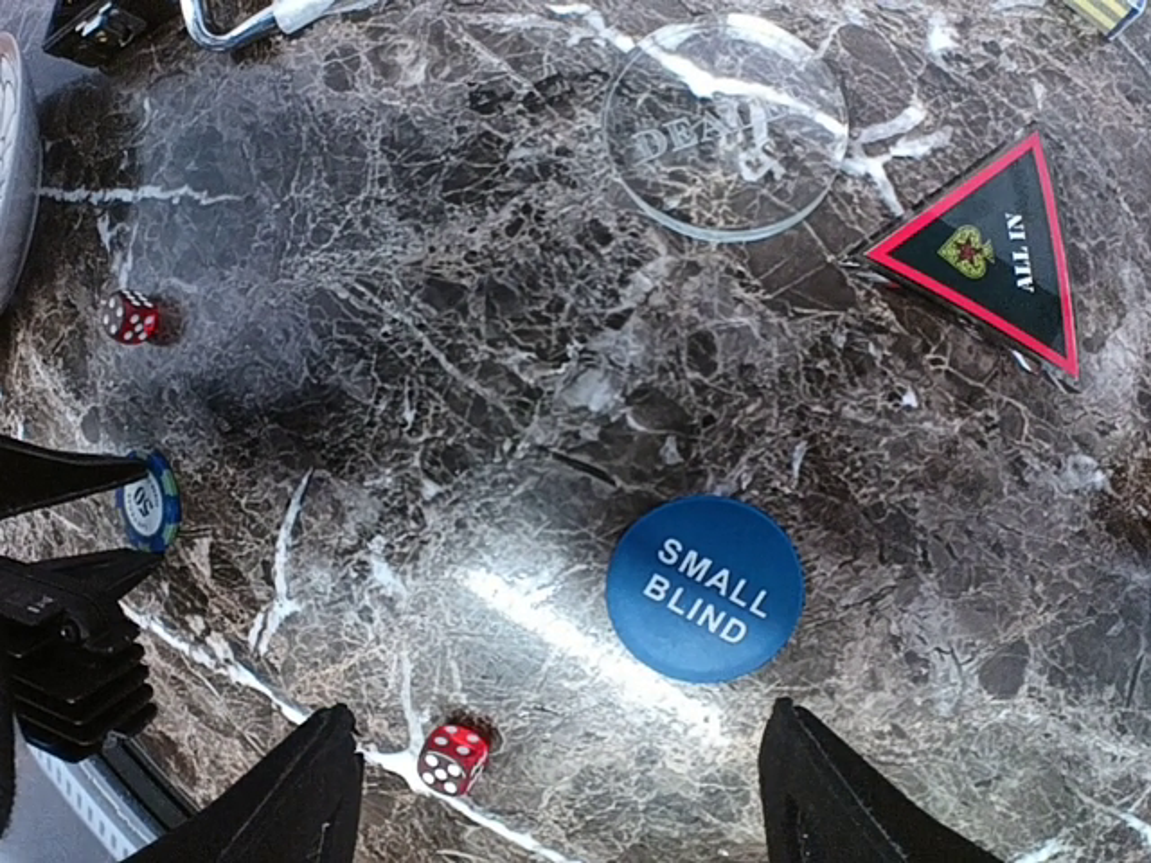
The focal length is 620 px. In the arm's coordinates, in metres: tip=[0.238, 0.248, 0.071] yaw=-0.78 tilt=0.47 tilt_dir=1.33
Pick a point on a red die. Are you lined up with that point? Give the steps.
Red die: pixel (454, 756)
Spot straight below the gripper: (620, 629)
Gap right in the picture ≈ -0.043 m
Gap up in the picture ≈ -0.040 m
Picture right, in the arm's axes = (cos(yaw), sin(yaw)) = (cos(-0.78), sin(-0.78)) = (0.711, -0.703)
Picture up, in the arm's axes = (-sin(yaw), cos(yaw)) = (0.703, 0.711)
Move = gap right × picture right + gap up × picture up = -0.043 × (0.711, -0.703) + (-0.040) × (0.703, 0.711) = (-0.059, 0.002) m
Goal = tip + move = (0.238, 0.248) + (-0.059, 0.002) = (0.179, 0.250) m
Length of the move = √((-0.059)² + 0.002²) = 0.059 m
Lined up (within 0.02 m)? 0.059 ≥ 0.02, so no
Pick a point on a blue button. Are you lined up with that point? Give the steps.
Blue button: pixel (705, 576)
Spot straight below the gripper: (620, 629)
Gap right in the picture ≈ 0.021 m
Gap up in the picture ≈ 0.015 m
Picture right, in the arm's axes = (cos(yaw), sin(yaw)) = (cos(-0.78), sin(-0.78)) = (0.711, -0.703)
Picture up, in the arm's axes = (-sin(yaw), cos(yaw)) = (0.703, 0.711)
Move = gap right × picture right + gap up × picture up = 0.021 × (0.711, -0.703) + 0.015 × (0.703, 0.711) = (0.025, -0.004) m
Goal = tip + move = (0.238, 0.248) + (0.025, -0.004) = (0.263, 0.244) m
Length of the move = √(0.025² + (-0.004)²) = 0.025 m
Lined up (within 0.02 m)? 0.025 ≥ 0.02, so no
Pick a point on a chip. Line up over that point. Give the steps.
Chip: pixel (150, 507)
Spot straight below the gripper: (620, 629)
Gap right in the picture ≈ -0.174 m
Gap up in the picture ≈ 0.021 m
Picture right, in the arm's axes = (cos(yaw), sin(yaw)) = (cos(-0.78), sin(-0.78)) = (0.711, -0.703)
Picture up, in the arm's axes = (-sin(yaw), cos(yaw)) = (0.703, 0.711)
Move = gap right × picture right + gap up × picture up = -0.174 × (0.711, -0.703) + 0.021 × (0.703, 0.711) = (-0.109, 0.137) m
Goal = tip + move = (0.238, 0.248) + (-0.109, 0.137) = (0.129, 0.385) m
Length of the move = √((-0.109)² + 0.137²) = 0.175 m
Lined up to begin with (within 0.02 m)? 0.175 ≥ 0.02, so no
